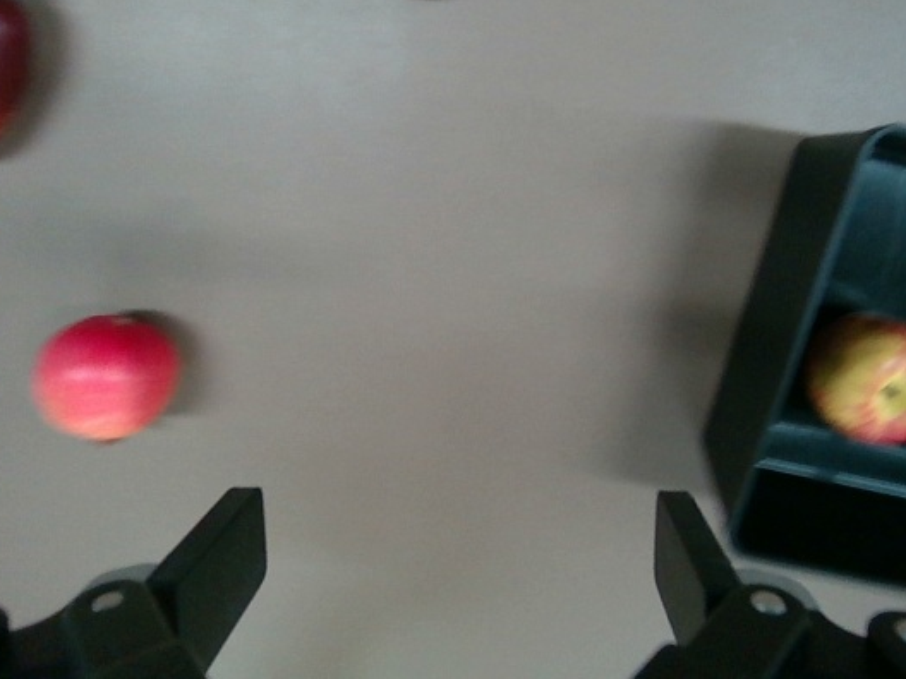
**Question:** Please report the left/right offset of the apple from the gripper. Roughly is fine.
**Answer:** right: 22 cm

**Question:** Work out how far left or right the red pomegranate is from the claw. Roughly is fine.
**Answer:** left: 23 cm

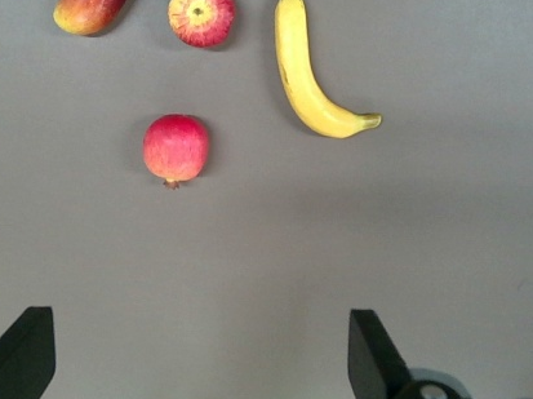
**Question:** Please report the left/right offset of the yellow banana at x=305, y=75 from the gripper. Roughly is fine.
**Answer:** right: 9 cm

